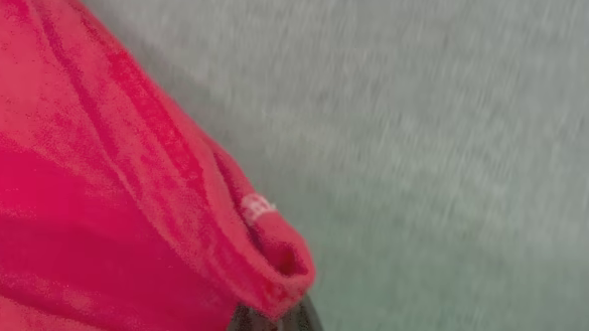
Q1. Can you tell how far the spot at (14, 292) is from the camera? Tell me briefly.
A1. The spot at (14, 292) lies at roughly 12.8 cm from the camera.

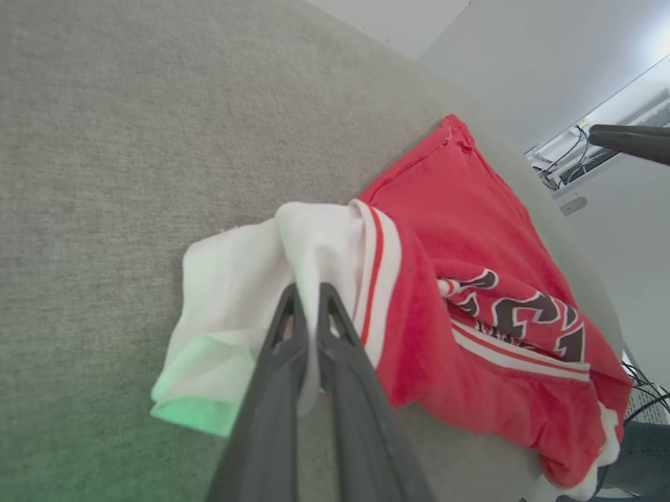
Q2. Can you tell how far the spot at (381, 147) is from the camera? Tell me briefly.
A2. The spot at (381, 147) lies at roughly 24.7 cm from the camera.

